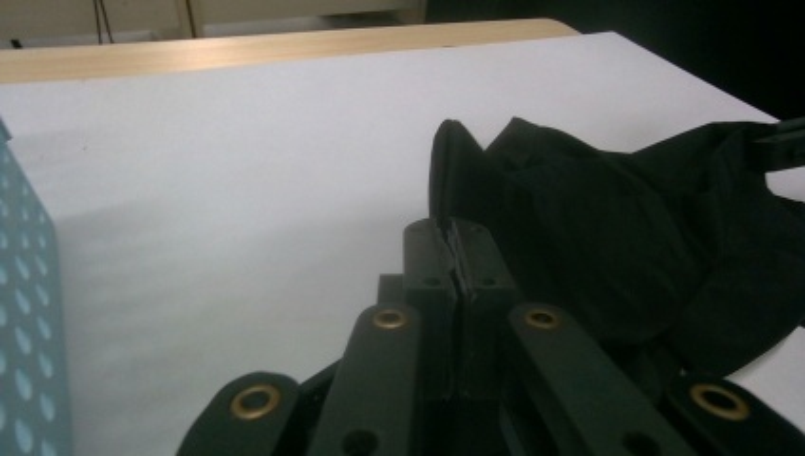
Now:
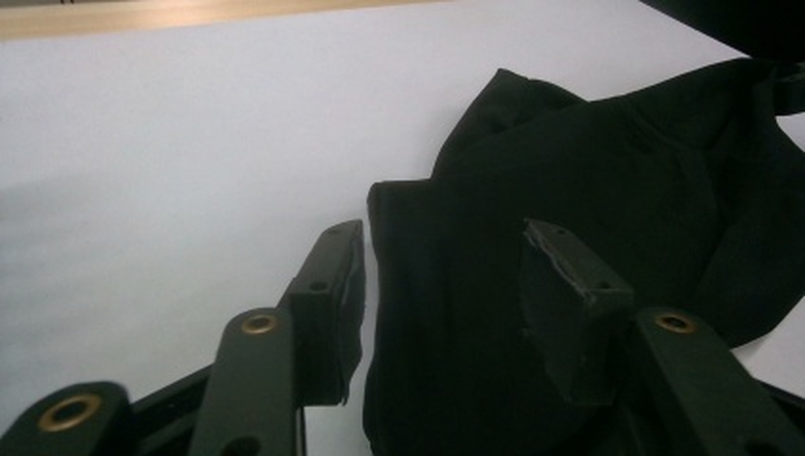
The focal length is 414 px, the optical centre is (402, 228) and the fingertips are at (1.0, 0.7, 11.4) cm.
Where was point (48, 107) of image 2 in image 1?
[123, 139]
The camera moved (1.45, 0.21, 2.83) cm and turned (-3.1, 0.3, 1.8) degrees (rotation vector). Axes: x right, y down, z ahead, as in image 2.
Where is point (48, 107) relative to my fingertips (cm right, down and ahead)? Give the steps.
Match in image 1: (123, 139)
Lens distortion: small
Corrected for the turn = (123, 139) rotated by (3.1, -0.3, -1.8) degrees = (113, 124)
Parallax in x = 113 - 48 = 65 px
Pixels from centre = 113 - 402 = -289 px
Depth = (focal length * move right - pixels from centre * move ahead) / parallax = (414 * 1.45 - (-289) * 2.83) / 65 = (600.3 - (-817.87)) / 65 = 1418.17 / 65 = 21.8 cm
Right of the camera ~ -18.9 cm
Down from the camera ~ -6.4 cm
From the fingertips = (right, down, depth) - fingertips = (-18.9, -6.4, 21.8) - (1.0, 0.7, 11.4) = (-19.9, -7.1, 10.4) cm
Between the fingers? no
